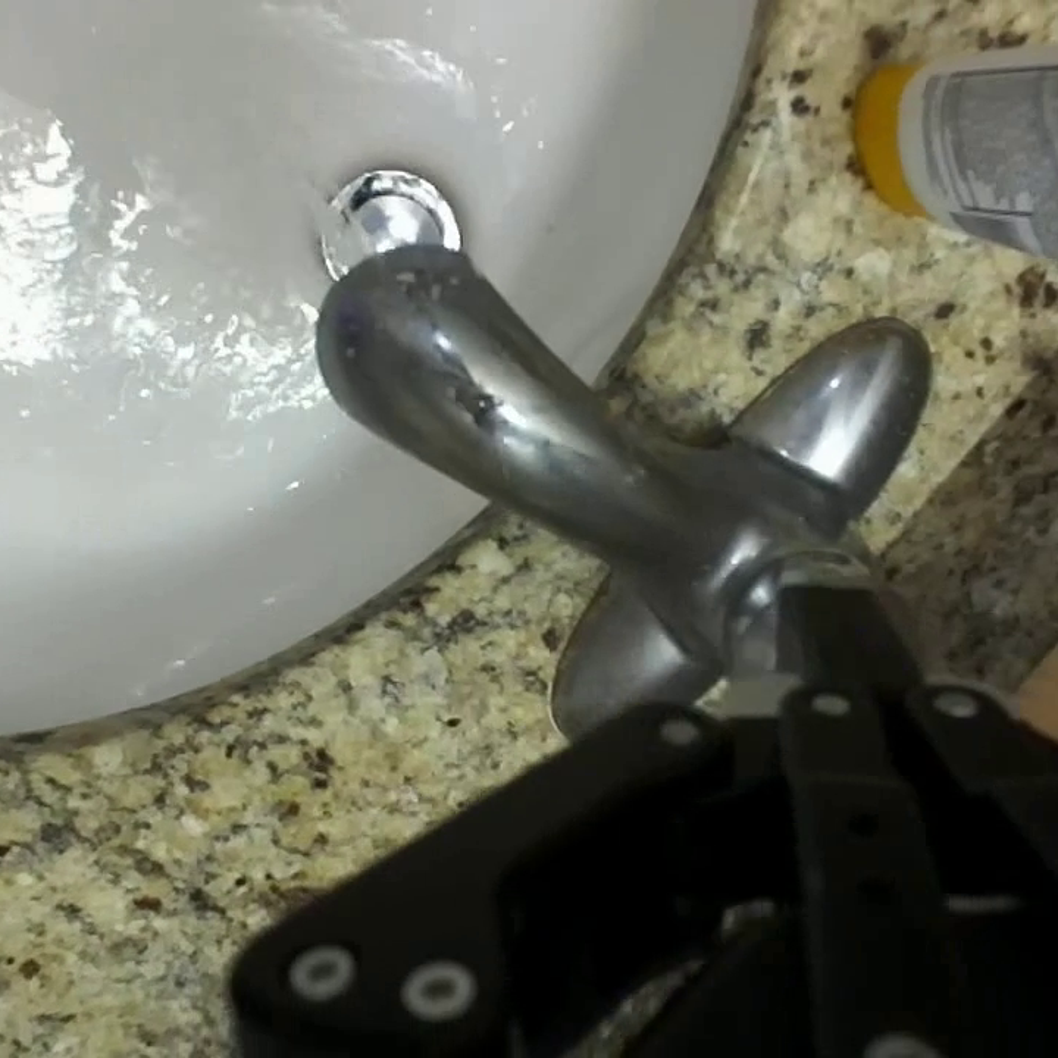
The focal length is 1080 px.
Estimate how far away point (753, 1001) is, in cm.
8.6
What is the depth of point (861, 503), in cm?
30.5
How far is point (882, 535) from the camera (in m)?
0.329
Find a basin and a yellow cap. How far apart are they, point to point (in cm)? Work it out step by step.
Basin: pixel (59, 501), depth ~ 29.0 cm
Yellow cap: pixel (875, 108), depth ~ 26.6 cm
Offset in the image plane ~ 23.5 cm
Depth offset = 29.0 - 26.6 = 2.4 cm
Distance = sqrt(offset in the image plane**2 + depth offset**2) = sqrt(23.5**2 + 2.4**2) = 23.6 cm
